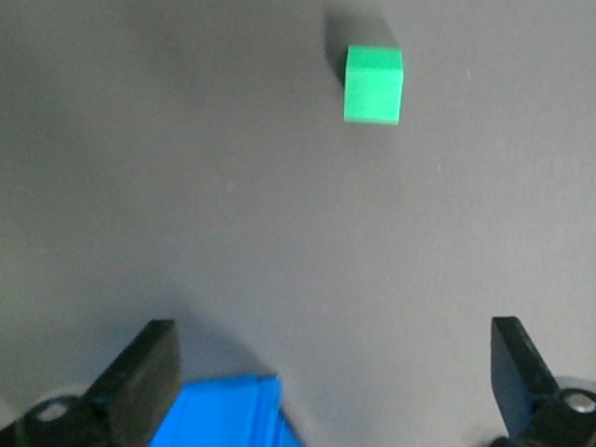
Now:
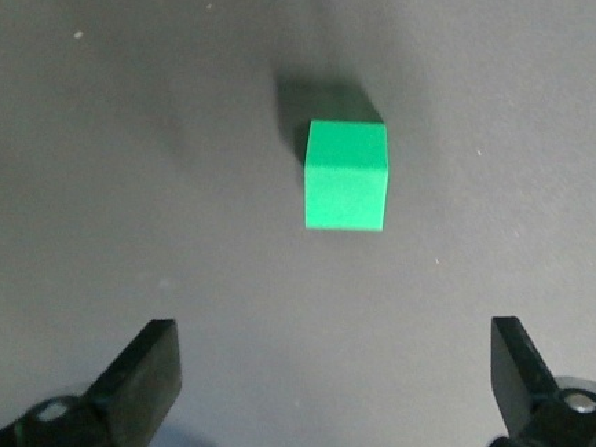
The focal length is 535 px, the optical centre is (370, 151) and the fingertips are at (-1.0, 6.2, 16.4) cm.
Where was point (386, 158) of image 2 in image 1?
[401, 69]
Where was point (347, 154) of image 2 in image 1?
[375, 63]
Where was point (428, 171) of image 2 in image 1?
[431, 88]
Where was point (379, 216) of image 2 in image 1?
[396, 112]
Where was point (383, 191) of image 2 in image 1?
[399, 94]
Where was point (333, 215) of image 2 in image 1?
[364, 109]
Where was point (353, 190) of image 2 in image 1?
[378, 91]
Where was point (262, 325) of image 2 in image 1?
[300, 227]
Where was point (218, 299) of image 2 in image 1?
[268, 202]
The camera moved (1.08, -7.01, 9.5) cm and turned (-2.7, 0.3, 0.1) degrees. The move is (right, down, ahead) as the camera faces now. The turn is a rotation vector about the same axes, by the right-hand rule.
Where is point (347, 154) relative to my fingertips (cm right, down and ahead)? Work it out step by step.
Same point in image 1: (375, 63)
Lens distortion: small
Without the rotation = (375, 63) rotated by (2.7, -0.3, -0.1) degrees = (372, 37)
Disparity in y = 37 − 154 = -117 px
Pixels from centre = 37 − 151 = -114 px
Depth = (focal length × move down − pixels from centre × move ahead) / disparity = (535 × (-7.01) − (-114) × 9.5) / (-117) = (-3750.35 − (-1083)) / (-117) = -2667.35 / (-117) = 22.8 cm
Right of the camera = (x − centre x) × depth / focal length = (347 − 370) × 22.8 / 535 = -1.0 cm
Down from the camera = (y − centre y) × depth / focal length = (154 − 151) × 22.8 / 535 = 0.1 cm
From the fingertips = (right, down, depth) − fingertips = (-1.0, 0.1, 22.8) − (-1.0, 6.2, 16.4) = (0.0, -6.1, 6.4) cm
If I closed now, would that point be between the fingertips? no
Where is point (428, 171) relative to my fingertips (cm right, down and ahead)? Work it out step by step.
Same point in image 1: (431, 88)
Lens distortion: small
Without the rotation = (431, 88) rotated by (2.7, -0.3, -0.1) degrees = (428, 62)
Disparity in y = 62 − 171 = -109 px
Pixels from centre = 62 − 151 = -89 px
Depth = (focal length × move down − pixels from centre × move ahead) / disparity = (535 × (-7.01) − (-89) × 9.5) / (-109) = (-3750.35 − (-845.5)) / (-109) = -2904.85 / (-109) = 26.6 cm
Right of the camera = (x − centre x) × depth / focal length = (428 − 370) × 26.6 / 535 = 2.9 cm
Down from the camera = (y − centre y) × depth / focal length = (171 − 151) × 26.6 / 535 = 1.0 cm
From the fingertips = (right, down, depth) − fingertips = (2.9, 1.0, 26.6) − (-1.0, 6.2, 16.4) = (3.9, -5.2, 10.2) cm
If I closed now, would that point be between the fingertips? no
